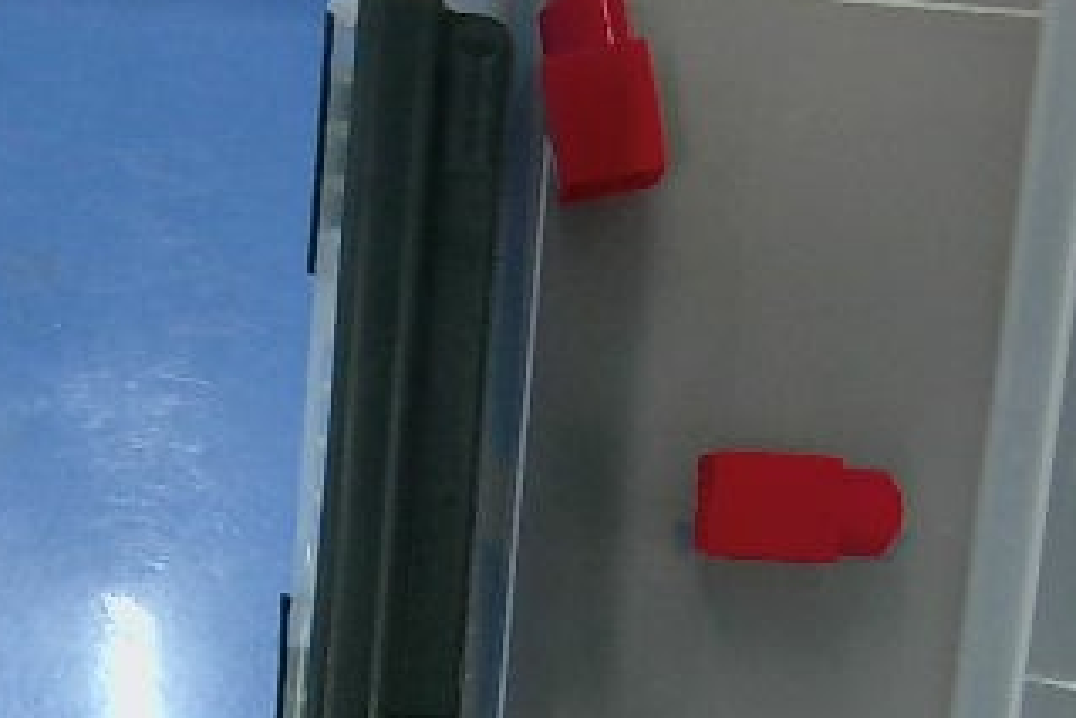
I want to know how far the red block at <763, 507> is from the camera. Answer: 45.4 cm
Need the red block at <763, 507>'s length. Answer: 6.0 cm
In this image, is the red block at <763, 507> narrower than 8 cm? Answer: yes
